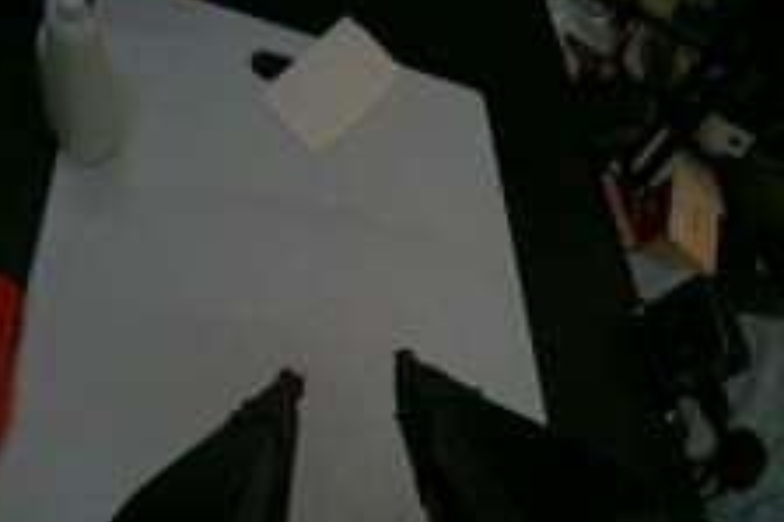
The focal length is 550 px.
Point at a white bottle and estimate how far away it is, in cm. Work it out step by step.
Location: (75, 78)
Endpoints: (41, 77), (106, 61)
Apparent size = √((106 - 41)² + (77 - 61)²) = 67 px
True size ≈ 2.8 cm
Distance from the camera = focal length × true size / apparent size = 550 × 2.8 / 67 = 23.0 cm
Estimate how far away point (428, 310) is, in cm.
30.1
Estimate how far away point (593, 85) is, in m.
0.75
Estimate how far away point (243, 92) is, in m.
0.32
